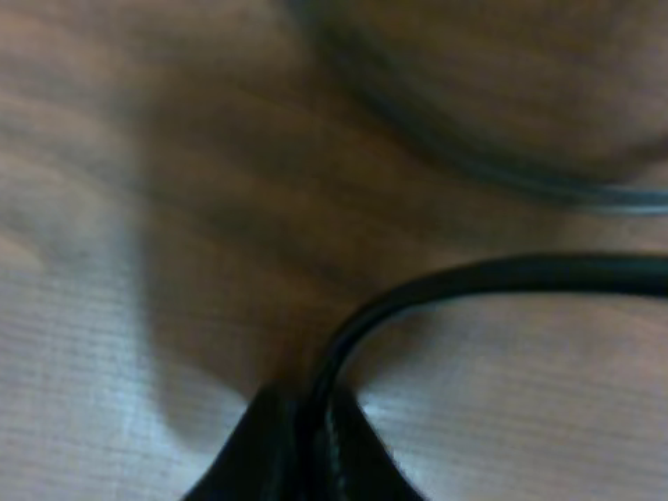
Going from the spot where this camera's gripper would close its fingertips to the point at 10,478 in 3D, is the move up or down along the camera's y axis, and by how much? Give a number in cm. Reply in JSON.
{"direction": "down", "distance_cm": 1.9}

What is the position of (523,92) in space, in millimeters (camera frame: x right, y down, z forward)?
(33, -28, 82)

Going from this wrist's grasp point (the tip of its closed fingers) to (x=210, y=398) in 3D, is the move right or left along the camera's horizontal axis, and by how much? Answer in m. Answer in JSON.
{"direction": "left", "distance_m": 0.019}

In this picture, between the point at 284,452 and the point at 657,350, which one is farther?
the point at 657,350

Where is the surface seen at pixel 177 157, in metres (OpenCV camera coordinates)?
(-0.029, -0.017, 0.081)

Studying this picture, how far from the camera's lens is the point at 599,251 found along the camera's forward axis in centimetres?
9.1

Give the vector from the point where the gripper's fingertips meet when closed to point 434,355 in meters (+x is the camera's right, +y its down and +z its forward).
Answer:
(0.028, -0.012, 0.000)

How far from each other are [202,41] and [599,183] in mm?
77

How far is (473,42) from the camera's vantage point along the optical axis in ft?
0.260

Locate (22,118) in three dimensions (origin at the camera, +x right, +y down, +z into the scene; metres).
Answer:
(-0.057, -0.024, 0.078)

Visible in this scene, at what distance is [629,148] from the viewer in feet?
0.281

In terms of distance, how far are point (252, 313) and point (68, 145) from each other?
0.153 ft

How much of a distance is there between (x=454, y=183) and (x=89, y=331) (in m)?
0.078

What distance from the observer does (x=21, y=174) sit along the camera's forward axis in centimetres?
8.1

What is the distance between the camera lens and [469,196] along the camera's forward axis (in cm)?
8.6

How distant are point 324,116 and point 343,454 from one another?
56mm

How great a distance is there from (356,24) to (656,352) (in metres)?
0.089

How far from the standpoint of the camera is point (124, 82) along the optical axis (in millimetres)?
77

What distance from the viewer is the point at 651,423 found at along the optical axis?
0.102m

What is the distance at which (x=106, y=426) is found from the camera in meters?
0.096

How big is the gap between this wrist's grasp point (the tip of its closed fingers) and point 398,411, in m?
0.021

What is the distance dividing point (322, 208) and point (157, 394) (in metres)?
0.053

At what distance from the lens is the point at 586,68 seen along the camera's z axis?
3.21 inches
